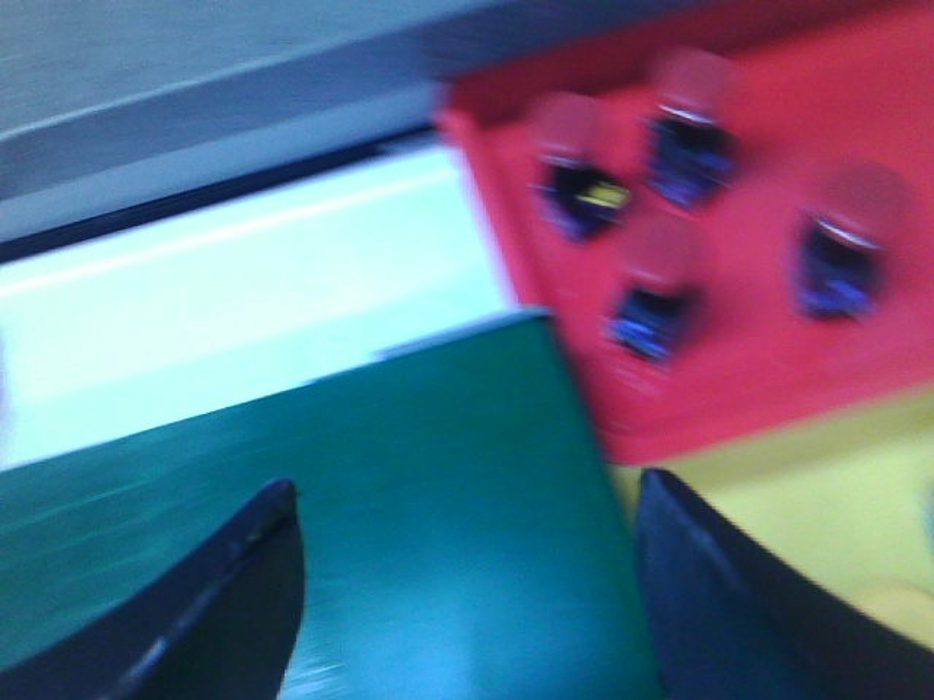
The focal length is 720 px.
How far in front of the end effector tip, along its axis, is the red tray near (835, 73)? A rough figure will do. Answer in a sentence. The along-axis distance from the fingertips to the red tray near (835, 73) works out to 36 cm.
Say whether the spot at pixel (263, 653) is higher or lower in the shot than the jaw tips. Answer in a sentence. In the shot, the spot at pixel (263, 653) appears lower than the jaw tips.
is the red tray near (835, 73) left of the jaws No
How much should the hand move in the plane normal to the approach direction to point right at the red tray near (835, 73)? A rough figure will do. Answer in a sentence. The sideways and vertical offset from the gripper's axis to the red tray near (835, 73) is 21 cm to the right and 6 cm up.
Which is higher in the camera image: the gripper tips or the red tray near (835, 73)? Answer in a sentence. The red tray near (835, 73) is higher in the camera image.
